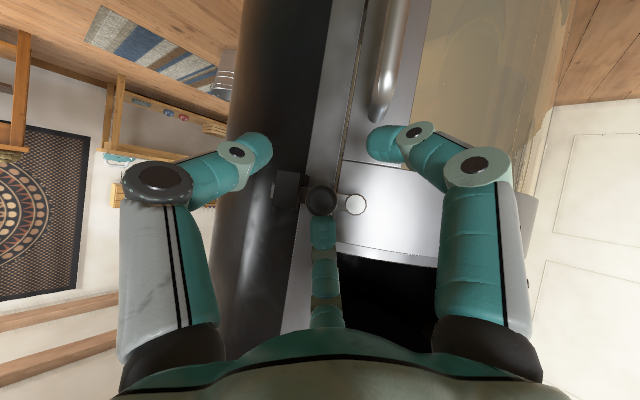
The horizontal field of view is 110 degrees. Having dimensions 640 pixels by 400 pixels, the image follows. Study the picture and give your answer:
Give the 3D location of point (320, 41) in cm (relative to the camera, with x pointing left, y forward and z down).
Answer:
(0.0, 21.2, -14.8)

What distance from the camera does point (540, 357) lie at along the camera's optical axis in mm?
1409

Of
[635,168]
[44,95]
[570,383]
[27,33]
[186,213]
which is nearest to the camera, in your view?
[186,213]

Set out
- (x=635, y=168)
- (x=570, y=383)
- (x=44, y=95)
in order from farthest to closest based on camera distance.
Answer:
(x=44, y=95)
(x=570, y=383)
(x=635, y=168)

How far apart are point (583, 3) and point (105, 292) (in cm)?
442.6

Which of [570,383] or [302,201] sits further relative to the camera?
[570,383]

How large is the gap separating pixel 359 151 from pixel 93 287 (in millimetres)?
3865

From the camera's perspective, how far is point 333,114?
0.674 ft

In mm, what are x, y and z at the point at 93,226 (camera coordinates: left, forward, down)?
(2609, 2618, 305)

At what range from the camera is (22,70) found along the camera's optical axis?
163.2 cm

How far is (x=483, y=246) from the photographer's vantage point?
54 millimetres

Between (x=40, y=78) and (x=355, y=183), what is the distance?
11.574 ft

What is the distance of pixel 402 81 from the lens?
18.3cm

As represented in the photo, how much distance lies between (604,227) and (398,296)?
153.6 centimetres

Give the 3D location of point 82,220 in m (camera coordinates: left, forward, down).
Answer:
(2.641, 2.527, 0.228)

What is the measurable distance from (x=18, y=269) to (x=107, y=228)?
2.391ft

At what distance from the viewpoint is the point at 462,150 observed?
0.254 ft

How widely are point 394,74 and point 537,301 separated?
6.516 feet

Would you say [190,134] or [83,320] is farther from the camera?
[190,134]

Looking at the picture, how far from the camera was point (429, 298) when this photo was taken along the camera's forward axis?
0.53 m

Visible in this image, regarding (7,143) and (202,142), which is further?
(202,142)

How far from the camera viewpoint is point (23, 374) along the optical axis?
1.62m

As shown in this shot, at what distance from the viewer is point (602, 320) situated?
1.25m
